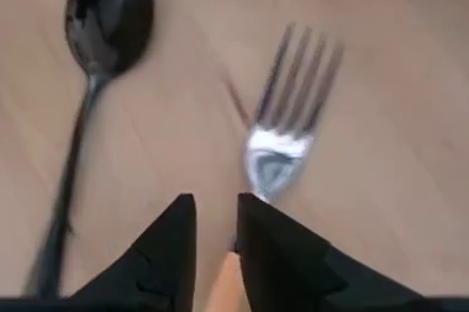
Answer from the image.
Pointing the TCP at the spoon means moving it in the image up.
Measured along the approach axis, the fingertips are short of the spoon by 80 millimetres.
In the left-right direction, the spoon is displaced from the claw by 42 millimetres left.
